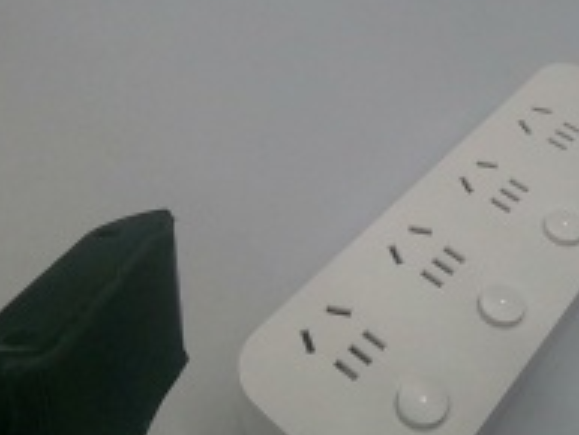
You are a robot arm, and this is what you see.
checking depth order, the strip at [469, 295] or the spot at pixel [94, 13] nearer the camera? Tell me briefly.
The strip at [469, 295] is closest.
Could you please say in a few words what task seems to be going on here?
Possibly approaching a power strip
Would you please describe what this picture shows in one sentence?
A white power strip with slotted sockets and round buttons lies on a plain pale grey surface, with a dark green angular object at the left edge.
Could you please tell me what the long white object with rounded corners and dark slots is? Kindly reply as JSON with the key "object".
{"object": "power strip"}
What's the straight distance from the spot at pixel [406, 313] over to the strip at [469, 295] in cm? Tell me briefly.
About 2.1 centimetres.
